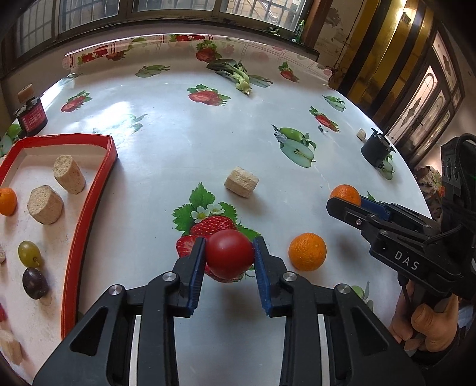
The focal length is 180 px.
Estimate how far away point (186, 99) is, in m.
0.27
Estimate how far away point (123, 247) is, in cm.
13.0
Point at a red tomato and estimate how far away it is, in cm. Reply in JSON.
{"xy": [228, 249], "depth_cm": 10.5}
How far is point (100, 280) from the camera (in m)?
0.11
